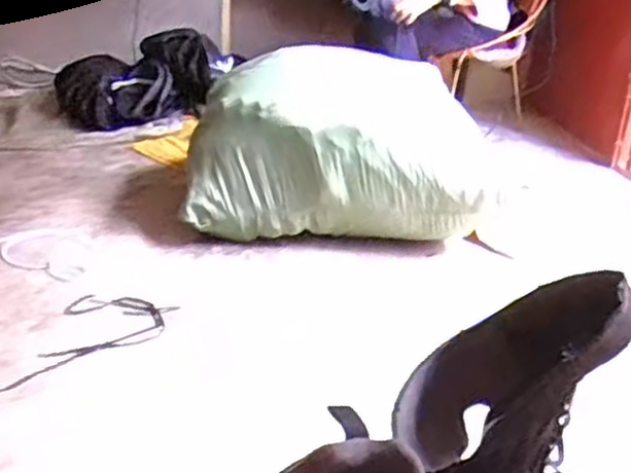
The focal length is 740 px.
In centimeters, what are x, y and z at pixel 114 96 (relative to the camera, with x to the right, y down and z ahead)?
(-67.4, -47.3, 251.2)

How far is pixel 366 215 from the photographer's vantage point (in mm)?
1732

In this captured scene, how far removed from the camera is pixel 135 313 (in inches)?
59.51

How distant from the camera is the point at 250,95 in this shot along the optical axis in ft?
5.572

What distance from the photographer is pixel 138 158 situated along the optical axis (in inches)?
90.88

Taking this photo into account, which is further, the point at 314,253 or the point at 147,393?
the point at 314,253

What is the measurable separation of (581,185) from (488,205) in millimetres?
871

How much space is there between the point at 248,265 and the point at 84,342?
0.436 m

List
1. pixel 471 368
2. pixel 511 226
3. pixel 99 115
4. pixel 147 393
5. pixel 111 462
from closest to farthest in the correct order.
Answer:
pixel 471 368 → pixel 111 462 → pixel 147 393 → pixel 511 226 → pixel 99 115

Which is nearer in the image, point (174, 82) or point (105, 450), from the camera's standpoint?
point (105, 450)

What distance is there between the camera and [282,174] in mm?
1703

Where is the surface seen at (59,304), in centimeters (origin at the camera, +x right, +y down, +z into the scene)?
(-52.1, 13.9, 152.3)

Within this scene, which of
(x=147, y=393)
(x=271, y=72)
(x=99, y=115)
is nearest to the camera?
(x=147, y=393)

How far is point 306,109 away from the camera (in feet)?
5.493

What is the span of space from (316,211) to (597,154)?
4.389ft

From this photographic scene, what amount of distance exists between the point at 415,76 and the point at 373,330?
849mm

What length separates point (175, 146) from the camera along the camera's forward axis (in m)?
2.371

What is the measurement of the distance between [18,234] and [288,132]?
0.702 metres

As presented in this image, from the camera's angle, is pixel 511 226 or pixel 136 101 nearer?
pixel 511 226

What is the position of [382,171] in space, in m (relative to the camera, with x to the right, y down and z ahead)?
(0.152, -0.149, 1.678)

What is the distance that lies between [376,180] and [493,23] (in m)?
0.979

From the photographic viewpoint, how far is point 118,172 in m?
2.192

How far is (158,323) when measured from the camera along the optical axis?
1490 millimetres
